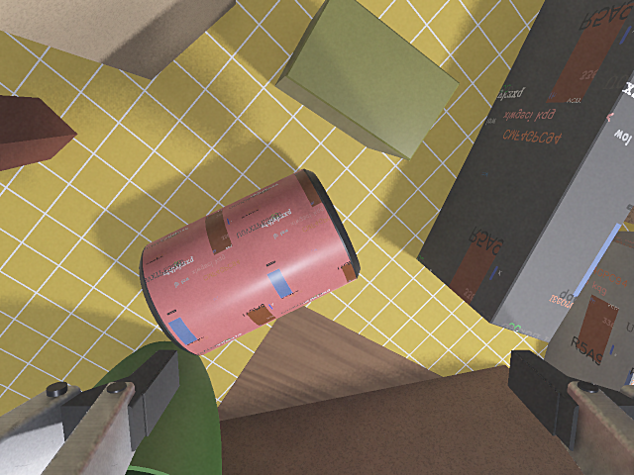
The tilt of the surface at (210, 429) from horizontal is 86 degrees.
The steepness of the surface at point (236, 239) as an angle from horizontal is 42 degrees.
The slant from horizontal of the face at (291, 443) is 90 degrees.
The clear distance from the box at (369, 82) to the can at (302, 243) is 3 cm.
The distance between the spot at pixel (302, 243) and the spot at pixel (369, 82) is 8 cm.
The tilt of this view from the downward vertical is 20 degrees.
